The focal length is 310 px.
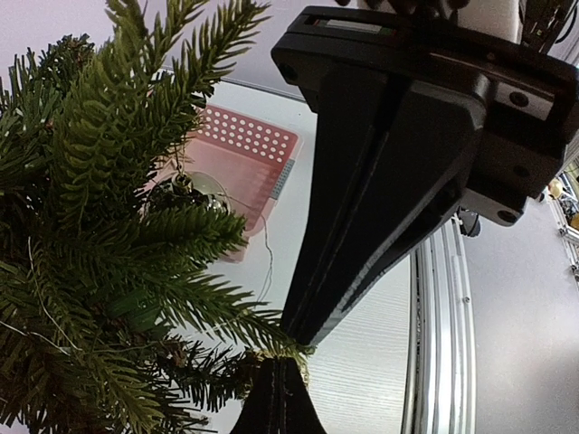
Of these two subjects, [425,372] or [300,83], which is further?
[425,372]

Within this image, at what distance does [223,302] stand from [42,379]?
64mm

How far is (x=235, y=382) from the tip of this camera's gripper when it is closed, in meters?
0.045

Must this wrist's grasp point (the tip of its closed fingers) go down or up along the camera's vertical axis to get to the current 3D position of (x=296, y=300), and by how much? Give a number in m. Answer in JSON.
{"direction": "up", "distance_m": 0.028}

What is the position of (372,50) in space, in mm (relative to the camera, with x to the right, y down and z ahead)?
(26, -45, 76)

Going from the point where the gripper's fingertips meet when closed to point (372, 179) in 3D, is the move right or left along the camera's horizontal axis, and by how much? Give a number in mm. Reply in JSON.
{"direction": "right", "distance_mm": 23}

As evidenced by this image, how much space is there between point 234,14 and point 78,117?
0.165 feet

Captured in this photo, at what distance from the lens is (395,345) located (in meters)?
0.377

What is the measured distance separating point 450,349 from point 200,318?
0.427 m

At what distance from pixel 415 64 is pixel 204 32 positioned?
60mm

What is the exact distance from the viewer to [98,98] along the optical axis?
0.061 metres

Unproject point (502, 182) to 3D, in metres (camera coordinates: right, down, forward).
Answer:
(0.078, -0.011, 0.089)

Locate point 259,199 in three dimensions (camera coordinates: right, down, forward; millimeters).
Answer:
(-34, -20, 476)

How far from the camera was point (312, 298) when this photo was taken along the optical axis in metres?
0.083

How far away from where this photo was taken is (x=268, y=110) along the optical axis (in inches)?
24.62

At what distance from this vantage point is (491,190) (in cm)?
9.2

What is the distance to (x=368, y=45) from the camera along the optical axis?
0.077 metres

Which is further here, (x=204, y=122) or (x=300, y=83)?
(x=204, y=122)

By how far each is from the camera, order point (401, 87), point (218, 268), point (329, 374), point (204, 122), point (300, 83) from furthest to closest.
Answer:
point (204, 122) > point (218, 268) > point (329, 374) > point (300, 83) > point (401, 87)

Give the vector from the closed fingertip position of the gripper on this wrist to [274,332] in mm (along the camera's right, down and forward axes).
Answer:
(-2, -14, 2)

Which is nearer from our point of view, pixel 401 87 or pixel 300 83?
pixel 401 87

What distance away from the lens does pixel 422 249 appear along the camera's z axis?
0.480 meters

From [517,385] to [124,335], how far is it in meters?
0.571

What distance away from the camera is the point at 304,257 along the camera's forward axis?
0.280 feet

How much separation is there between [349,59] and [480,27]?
1.60 inches

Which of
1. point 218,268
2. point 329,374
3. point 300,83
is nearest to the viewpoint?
point 300,83

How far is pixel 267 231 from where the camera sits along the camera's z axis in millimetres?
448
